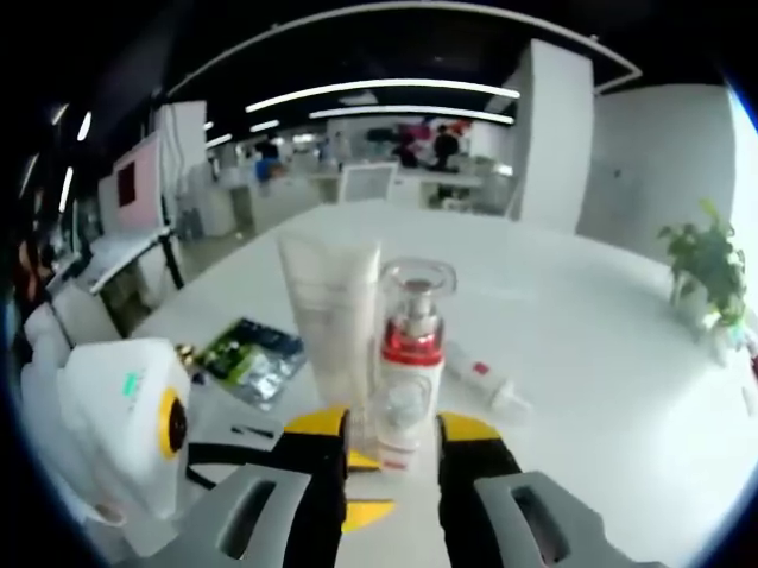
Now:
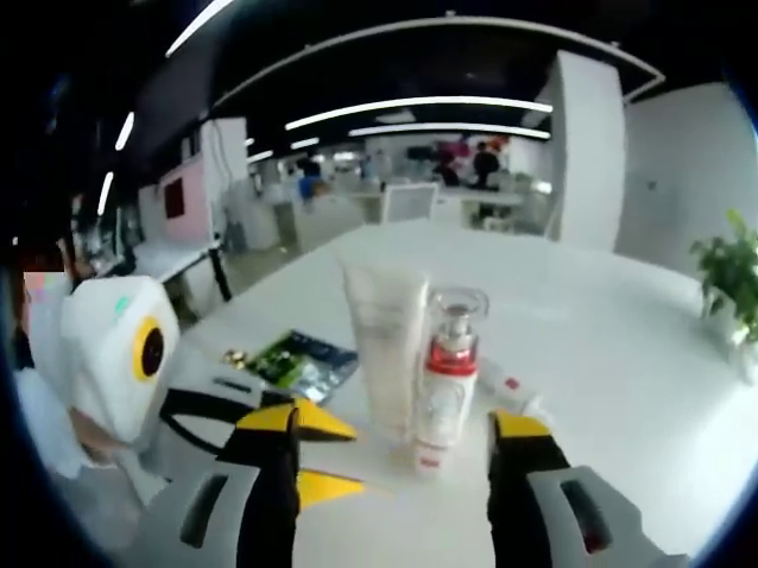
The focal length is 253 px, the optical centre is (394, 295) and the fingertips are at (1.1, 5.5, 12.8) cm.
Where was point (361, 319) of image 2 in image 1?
[303, 301]
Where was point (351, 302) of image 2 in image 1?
[288, 281]
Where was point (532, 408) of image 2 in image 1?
[504, 395]
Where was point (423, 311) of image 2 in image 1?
[374, 289]
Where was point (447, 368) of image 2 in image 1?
[408, 357]
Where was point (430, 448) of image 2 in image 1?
[394, 449]
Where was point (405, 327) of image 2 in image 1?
[352, 308]
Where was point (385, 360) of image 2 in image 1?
[331, 350]
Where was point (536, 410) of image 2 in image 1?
[508, 397]
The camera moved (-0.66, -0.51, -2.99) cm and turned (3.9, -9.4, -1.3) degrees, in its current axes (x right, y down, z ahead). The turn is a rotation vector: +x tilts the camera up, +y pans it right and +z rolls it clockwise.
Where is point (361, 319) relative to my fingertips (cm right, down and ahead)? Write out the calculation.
Same point in image 1: (303, 301)
Lens distortion: too large to triangulate
Depth by eye ≈ 17.3 cm
Right of the camera = (x − centre x) × depth ÷ focal length = (361 − 394) × 17.3 ÷ 253 = -2.3 cm
Down from the camera = (y − centre y) × depth ÷ focal length = (319 − 295) × 17.3 ÷ 253 = 1.6 cm
Offset = (right, down, depth) − fingertips = (-2.3, 1.6, 17.3) − (1.1, 5.5, 12.8) = (-3.4, -3.9, 4.5) cm
Between the fingers? no
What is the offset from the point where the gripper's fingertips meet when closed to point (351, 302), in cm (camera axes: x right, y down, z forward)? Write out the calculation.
Same point in image 1: (288, 281)
Lens distortion: too large to triangulate
Depth by eye ≈ 17.4 cm
Right of the camera = (x − centre x) × depth ÷ focal length = (351 − 394) × 17.4 ÷ 253 = -3.0 cm
Down from the camera = (y − centre y) × depth ÷ focal length = (302 − 295) × 17.4 ÷ 253 = 0.5 cm
Offset = (right, down, depth) − fingertips = (-3.0, 0.5, 17.4) − (1.1, 5.5, 12.8) = (-4.1, -5.0, 4.6) cm
Between the fingers? no
